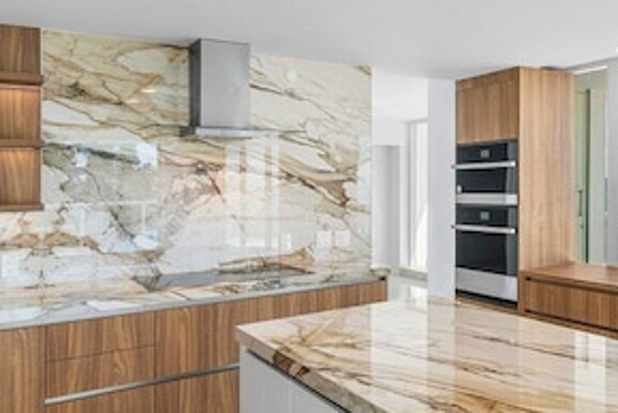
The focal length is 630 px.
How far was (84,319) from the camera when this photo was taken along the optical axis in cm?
325

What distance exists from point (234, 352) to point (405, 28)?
202cm

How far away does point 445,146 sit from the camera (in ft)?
17.4

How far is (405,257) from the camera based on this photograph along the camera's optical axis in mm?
8809

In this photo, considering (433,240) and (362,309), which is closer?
(362,309)

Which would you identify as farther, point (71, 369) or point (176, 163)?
point (176, 163)

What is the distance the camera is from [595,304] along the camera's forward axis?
11.8ft

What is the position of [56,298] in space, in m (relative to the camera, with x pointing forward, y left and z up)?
(3.55, 1.25, -0.47)

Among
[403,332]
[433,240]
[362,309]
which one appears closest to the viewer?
[403,332]

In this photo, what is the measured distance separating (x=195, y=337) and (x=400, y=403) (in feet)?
7.11

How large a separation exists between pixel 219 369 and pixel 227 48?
189 cm

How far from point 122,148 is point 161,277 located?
0.80 m

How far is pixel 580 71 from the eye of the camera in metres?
4.43

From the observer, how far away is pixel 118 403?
3.36m

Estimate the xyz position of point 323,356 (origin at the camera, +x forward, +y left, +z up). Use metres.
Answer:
(1.93, -0.06, -0.45)

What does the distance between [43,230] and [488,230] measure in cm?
292

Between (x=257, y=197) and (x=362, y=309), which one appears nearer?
(x=362, y=309)

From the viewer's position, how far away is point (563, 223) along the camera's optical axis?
447 centimetres

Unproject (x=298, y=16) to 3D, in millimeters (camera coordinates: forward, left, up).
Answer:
(3304, 35, 991)

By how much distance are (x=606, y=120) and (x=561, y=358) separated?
294 cm

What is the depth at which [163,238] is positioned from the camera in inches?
161

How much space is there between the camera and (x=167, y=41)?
13.3 feet

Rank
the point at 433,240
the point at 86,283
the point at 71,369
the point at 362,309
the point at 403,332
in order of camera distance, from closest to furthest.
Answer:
the point at 403,332
the point at 362,309
the point at 71,369
the point at 86,283
the point at 433,240
